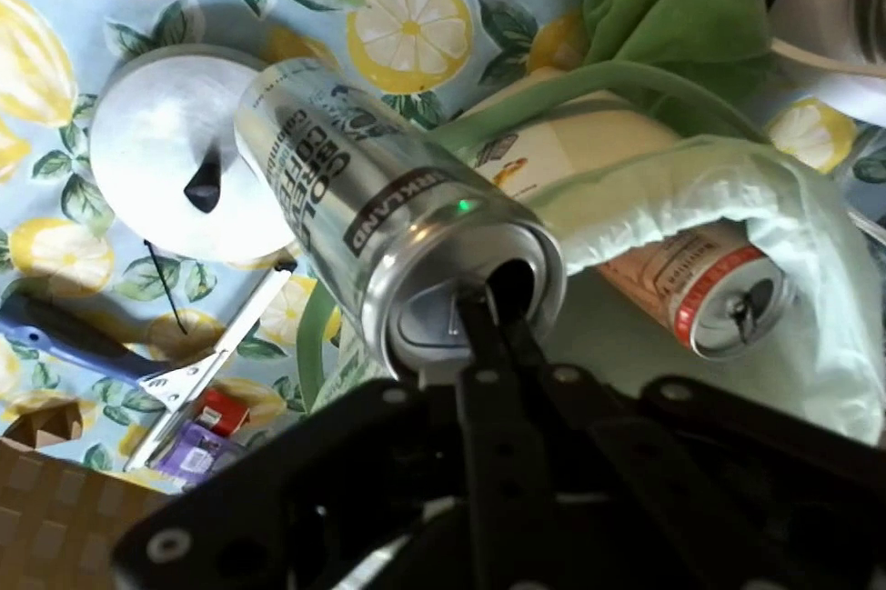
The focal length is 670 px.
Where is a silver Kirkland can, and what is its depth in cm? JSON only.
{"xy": [410, 232], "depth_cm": 16.5}
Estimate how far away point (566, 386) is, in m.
0.124
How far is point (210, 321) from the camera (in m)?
0.541
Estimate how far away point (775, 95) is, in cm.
43.5
